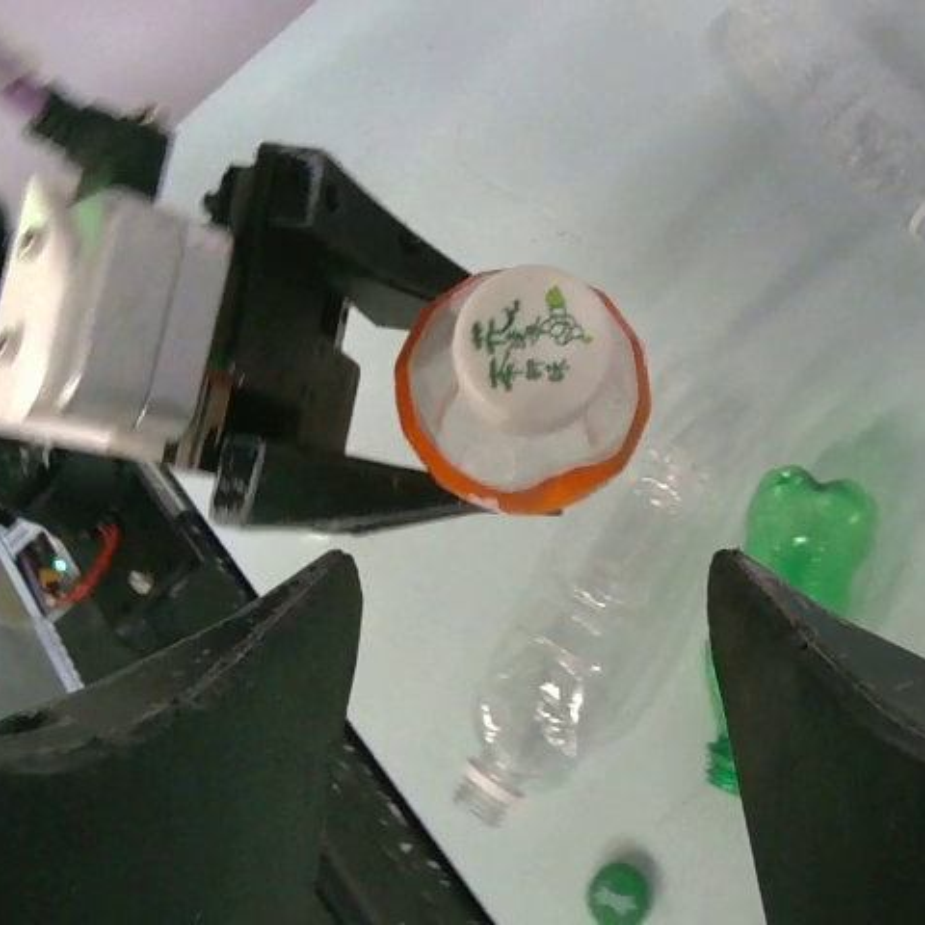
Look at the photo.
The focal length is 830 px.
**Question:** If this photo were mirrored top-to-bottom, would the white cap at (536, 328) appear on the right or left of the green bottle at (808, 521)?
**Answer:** Left

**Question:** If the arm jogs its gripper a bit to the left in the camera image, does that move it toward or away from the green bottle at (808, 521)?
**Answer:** Away from

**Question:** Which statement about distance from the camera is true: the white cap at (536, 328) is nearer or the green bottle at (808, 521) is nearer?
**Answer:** The white cap is nearer

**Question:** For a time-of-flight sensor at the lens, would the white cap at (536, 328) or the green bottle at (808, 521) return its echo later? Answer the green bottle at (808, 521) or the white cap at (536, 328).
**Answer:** The green bottle

